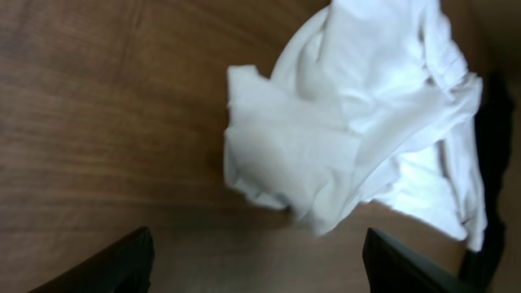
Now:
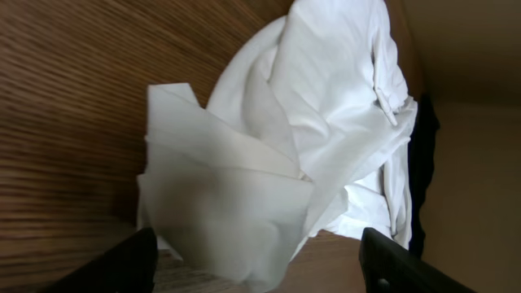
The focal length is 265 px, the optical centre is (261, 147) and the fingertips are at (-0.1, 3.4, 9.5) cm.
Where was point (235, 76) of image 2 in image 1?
[289, 59]
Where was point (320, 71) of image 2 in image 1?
[363, 50]
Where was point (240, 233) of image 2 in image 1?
[302, 172]
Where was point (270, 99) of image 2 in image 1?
[320, 73]
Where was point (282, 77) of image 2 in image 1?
[329, 56]
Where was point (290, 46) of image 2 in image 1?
[333, 31]
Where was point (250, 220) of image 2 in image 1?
[309, 163]
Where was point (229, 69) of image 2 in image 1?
[284, 53]
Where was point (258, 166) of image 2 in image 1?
[312, 122]
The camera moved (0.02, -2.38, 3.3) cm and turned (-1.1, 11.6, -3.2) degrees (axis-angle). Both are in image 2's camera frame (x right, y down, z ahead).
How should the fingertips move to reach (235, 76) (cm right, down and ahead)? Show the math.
Match in image 1: (289, 59)
Lens distortion: small
Without the rotation = (289, 59) rotated by (1.1, -11.6, 3.2) degrees = (240, 54)
Shift in y = 54 - 76 = -22 px
Pixels from centre = 54 - 147 = -93 px
Depth = (focal length × move down - pixels from centre × move ahead) / shift = (265 × (-2.38) - (-93) × 3.3) / (-22) = (-630.7 - (-306.9)) / (-22) = -323.8 / (-22) = 14.7 cm
Right of the camera = (x - centre x) × depth / focal length = (235 - 261) × 14.7 / 265 = -1.4 cm
Down from the camera = (y - centre y) × depth / focal length = (76 - 147) × 14.7 / 265 = -3.9 cm
Offset = (right, down, depth) - fingertips = (-1.4, -3.9, 14.7) - (-0.1, 3.4, 9.5) = (-1.3, -7.3, 5.2) cm
Would the fingertips close on that exact spot? no
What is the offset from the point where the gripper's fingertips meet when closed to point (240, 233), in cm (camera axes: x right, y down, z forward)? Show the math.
Match in image 1: (302, 172)
Lens distortion: small
Without the rotation = (302, 172) rotated by (1.1, -11.6, 3.2) degrees = (247, 167)
Shift in y = 167 - 233 = -66 px
Pixels from centre = 167 - 147 = 20 px
Depth = (focal length × move down - pixels from centre × move ahead) / shift = (265 × (-2.38) - 20 × 3.3) / (-66) = (-630.7 - 66) / (-66) = -696.7 / (-66) = 10.6 cm
Right of the camera = (x - centre x) × depth / focal length = (240 - 261) × 10.6 / 265 = -0.8 cm
Down from the camera = (y - centre y) × depth / focal length = (233 - 147) × 10.6 / 265 = 3.4 cm
Offset = (right, down, depth) - fingertips = (-0.8, 3.4, 10.6) - (-0.1, 3.4, 9.5) = (-0.7, 0.0, 1.1) cm
Would the fingertips close on that exact spot? maybe
